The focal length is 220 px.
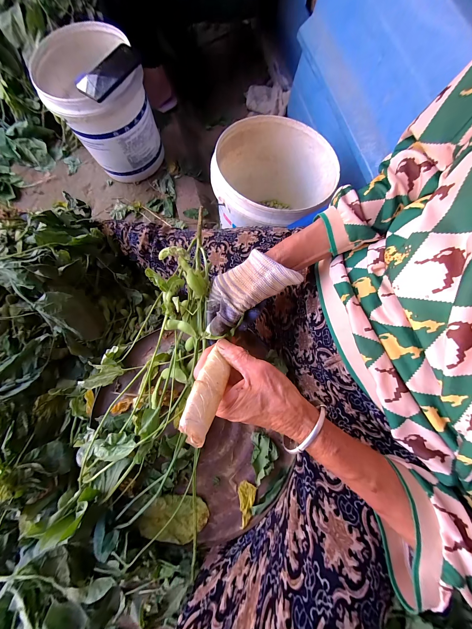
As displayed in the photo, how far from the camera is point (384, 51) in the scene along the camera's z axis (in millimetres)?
447

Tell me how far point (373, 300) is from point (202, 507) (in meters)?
0.317

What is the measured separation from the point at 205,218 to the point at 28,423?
67.3 centimetres

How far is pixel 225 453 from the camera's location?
295 mm

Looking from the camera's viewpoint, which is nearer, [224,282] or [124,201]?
[224,282]

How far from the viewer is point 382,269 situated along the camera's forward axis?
0.755 feet

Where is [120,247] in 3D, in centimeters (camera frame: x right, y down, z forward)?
(-26.6, -15.4, 51.8)

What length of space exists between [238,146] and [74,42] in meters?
0.542

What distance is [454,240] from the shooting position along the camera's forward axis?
17.8 cm

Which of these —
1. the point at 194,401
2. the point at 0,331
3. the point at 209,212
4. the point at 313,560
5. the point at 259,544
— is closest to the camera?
the point at 194,401

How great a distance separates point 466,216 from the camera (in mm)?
171

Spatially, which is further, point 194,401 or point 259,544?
point 259,544

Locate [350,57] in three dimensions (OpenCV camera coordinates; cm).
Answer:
(26.0, -58.5, 51.1)

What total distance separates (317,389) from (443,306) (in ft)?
0.561

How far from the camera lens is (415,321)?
194 mm

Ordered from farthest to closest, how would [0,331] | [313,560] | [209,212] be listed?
[209,212], [0,331], [313,560]

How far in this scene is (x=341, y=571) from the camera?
0.654 feet

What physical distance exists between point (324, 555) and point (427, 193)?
1.160 ft

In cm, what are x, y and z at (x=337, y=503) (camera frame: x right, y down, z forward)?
(10.6, 19.6, 23.4)

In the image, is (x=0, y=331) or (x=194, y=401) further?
(x=0, y=331)

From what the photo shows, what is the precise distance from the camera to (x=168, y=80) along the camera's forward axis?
2.867ft

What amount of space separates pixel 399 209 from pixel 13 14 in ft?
3.811

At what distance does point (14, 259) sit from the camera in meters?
0.351
